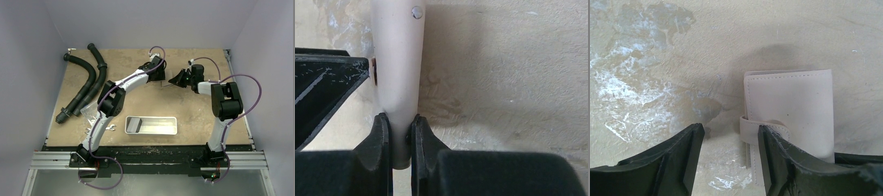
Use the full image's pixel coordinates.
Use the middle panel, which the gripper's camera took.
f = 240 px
What's the remaining forward stroke to the small metal stud at pixel (x=417, y=12)? Round it. Answer: 1 inch
